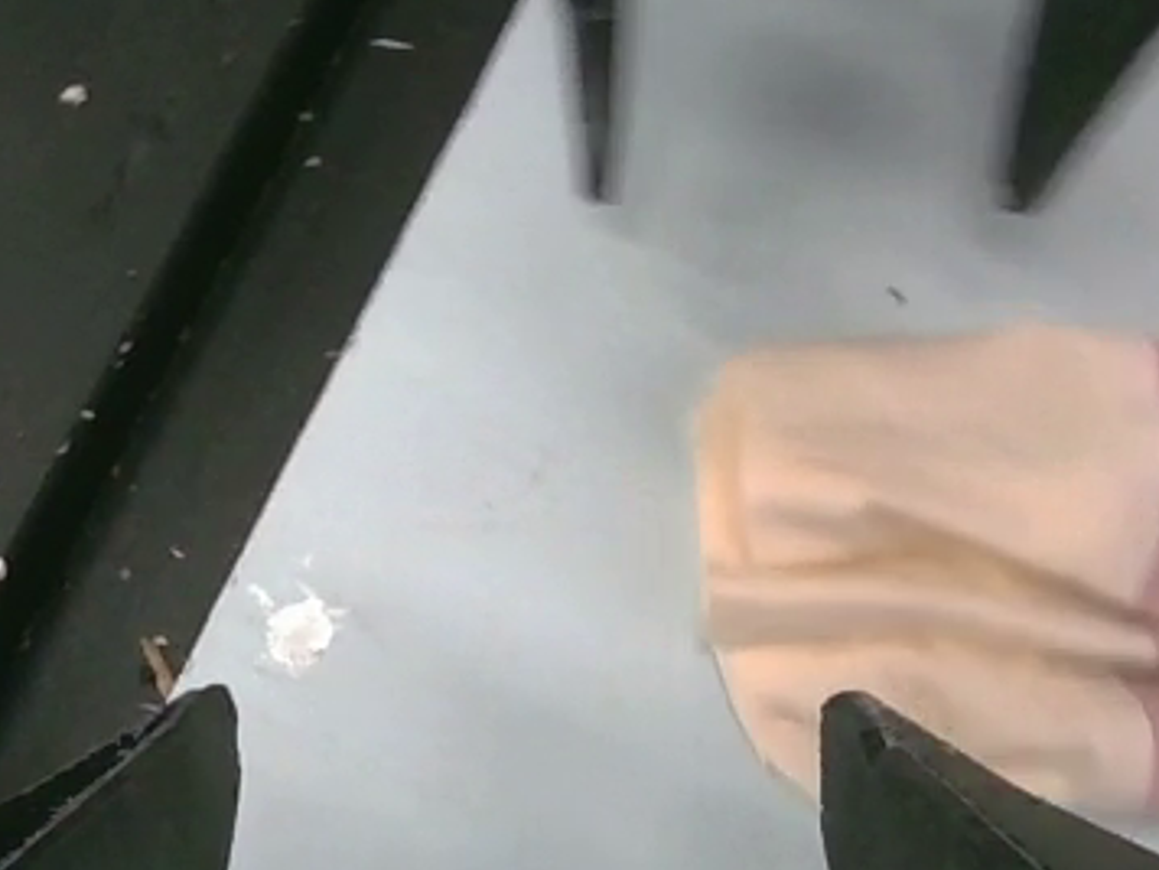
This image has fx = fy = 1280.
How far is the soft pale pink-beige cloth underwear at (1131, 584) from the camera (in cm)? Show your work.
Real size: about 8.3 cm
Edges: (1114, 810), (1151, 343)
Size in pixels = sqrt((1151 - 1114)^2 + (810 - 343)^2) = 468 px
Depth = focal length * real size / size in pixels = 1280 * 8.3 / 468 = 22.7 cm
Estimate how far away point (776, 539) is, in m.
0.220
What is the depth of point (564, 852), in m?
0.221
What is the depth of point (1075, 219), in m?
0.249
